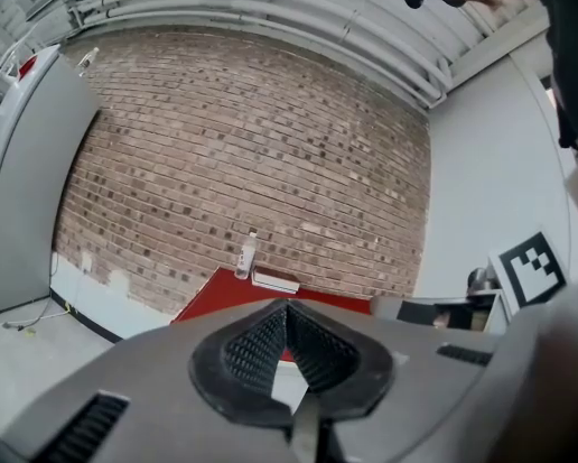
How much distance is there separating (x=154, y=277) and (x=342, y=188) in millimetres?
1228

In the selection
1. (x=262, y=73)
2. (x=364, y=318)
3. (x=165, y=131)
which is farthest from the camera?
(x=262, y=73)

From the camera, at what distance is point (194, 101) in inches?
31.16

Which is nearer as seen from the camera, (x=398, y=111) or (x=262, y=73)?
(x=262, y=73)

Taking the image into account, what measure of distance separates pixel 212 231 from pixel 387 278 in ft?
3.877

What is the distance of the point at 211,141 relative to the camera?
0.830 meters

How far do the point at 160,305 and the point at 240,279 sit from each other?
54.2 centimetres

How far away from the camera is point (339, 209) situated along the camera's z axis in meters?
1.009

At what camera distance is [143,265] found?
2.494 feet

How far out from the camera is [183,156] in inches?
31.38

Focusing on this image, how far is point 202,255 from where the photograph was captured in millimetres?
837

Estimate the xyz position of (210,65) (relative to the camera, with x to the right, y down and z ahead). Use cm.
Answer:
(-55.6, -116.5, 79.5)

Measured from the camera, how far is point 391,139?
43.99 inches

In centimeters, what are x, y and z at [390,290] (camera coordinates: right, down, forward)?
(73.8, 44.3, 111.2)

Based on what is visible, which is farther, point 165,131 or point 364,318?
point 165,131

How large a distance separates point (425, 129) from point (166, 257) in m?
2.364

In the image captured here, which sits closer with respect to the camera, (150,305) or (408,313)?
(408,313)

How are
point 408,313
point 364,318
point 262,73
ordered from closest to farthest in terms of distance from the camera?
point 364,318, point 408,313, point 262,73

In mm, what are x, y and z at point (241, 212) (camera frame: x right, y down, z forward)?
(-256, -101, 880)

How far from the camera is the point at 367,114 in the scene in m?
1.069

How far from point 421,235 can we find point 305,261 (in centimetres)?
102.4

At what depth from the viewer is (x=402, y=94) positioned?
1.151 m

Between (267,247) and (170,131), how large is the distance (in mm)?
902
